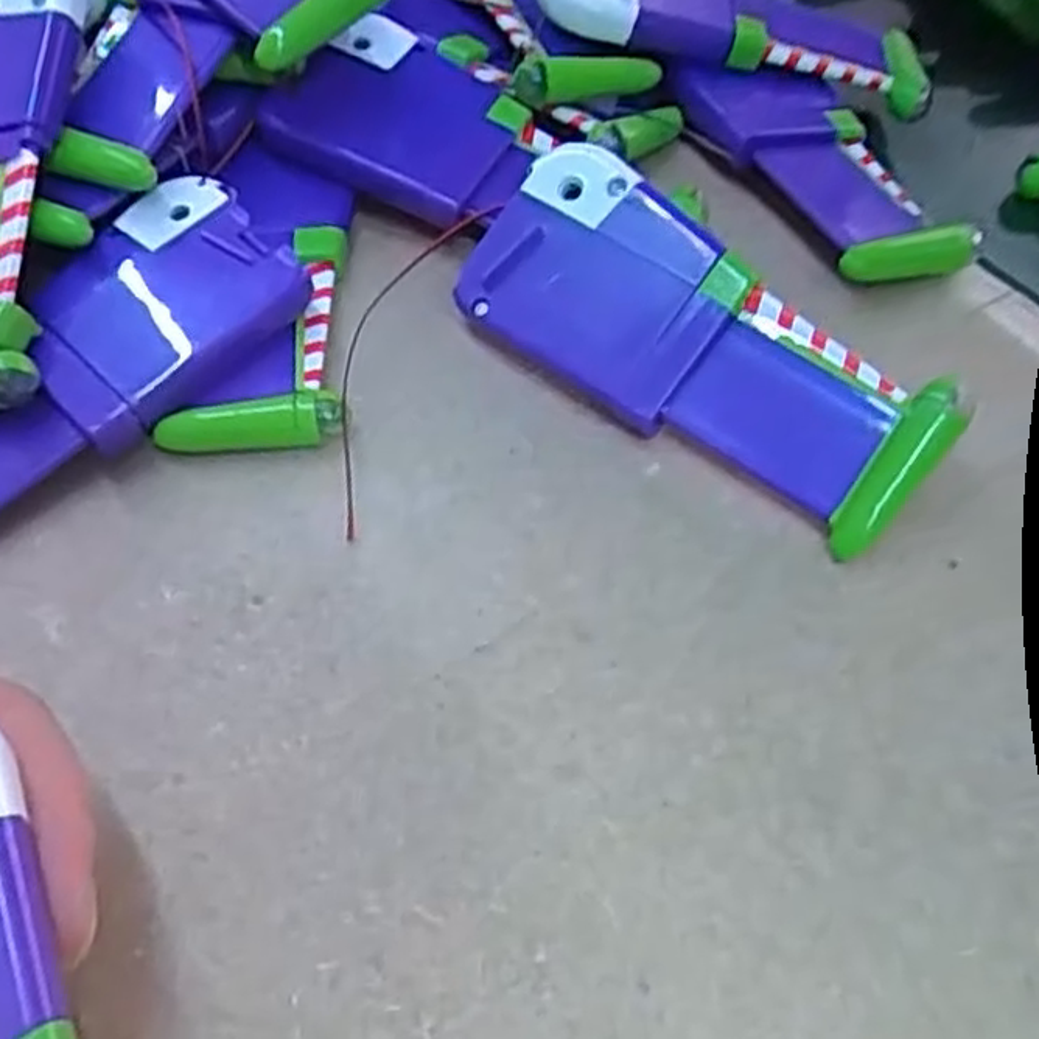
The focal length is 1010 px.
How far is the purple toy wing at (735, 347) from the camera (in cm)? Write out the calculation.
Edge pixels: (499, 211), (911, 492)
Real size ≈ 11.8 cm
Size in pixels = sqrt((911 - 499)^2 + (492 - 211)^2) = 499 px
Depth = focal length * real size / size in pixels = 1010 * 11.8 / 499 = 23.9 cm
